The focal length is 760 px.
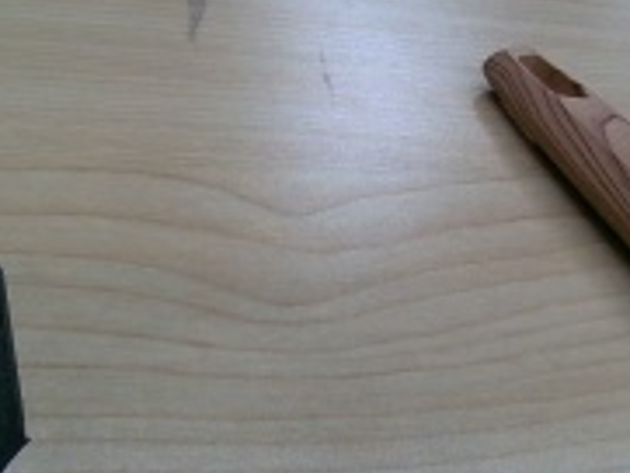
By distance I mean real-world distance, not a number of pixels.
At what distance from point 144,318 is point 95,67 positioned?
0.262 feet

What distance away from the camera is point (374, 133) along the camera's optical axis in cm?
18.7

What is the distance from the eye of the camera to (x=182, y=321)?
0.141 metres

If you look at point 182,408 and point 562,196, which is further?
point 562,196

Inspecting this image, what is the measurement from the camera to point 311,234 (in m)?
0.161

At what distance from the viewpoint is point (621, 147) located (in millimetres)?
171

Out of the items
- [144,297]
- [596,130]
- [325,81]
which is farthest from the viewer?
[325,81]

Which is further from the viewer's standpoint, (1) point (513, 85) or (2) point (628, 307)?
(1) point (513, 85)

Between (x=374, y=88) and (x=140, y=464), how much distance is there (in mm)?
119

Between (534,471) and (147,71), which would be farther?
(147,71)

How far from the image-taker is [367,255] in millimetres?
159

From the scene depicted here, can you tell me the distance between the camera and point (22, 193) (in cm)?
15.8

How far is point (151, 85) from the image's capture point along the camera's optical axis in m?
0.189

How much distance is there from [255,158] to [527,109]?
7.0 centimetres

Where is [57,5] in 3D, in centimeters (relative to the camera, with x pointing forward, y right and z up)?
(20.8, -7.0, 6.3)

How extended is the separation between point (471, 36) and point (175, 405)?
14.9 centimetres

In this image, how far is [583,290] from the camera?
0.526ft

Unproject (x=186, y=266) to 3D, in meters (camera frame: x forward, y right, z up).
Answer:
(0.151, -0.026, -0.006)

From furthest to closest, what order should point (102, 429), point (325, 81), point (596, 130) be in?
point (325, 81) → point (596, 130) → point (102, 429)

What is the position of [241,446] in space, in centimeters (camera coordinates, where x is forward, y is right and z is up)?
(12.5, -1.2, -3.5)

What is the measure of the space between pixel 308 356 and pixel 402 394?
0.019 metres

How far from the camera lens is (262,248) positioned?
6.16 inches

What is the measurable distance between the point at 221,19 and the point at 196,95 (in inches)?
1.42
